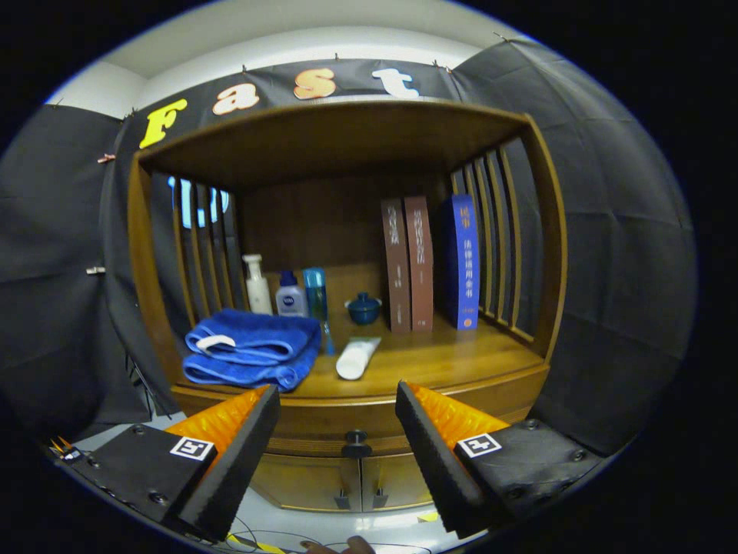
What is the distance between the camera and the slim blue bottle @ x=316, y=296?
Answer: 18.0 in
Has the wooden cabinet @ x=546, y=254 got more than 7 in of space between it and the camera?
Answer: yes
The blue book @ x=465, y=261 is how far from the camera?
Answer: 16.2 in
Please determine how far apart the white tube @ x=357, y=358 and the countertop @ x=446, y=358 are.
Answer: 5.2 in
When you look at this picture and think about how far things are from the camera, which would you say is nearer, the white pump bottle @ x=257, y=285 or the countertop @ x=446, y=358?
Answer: the countertop
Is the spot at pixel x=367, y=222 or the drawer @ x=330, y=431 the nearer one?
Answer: the drawer @ x=330, y=431
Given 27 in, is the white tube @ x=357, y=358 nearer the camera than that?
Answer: yes
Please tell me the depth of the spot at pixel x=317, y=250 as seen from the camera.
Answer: 22.7 in
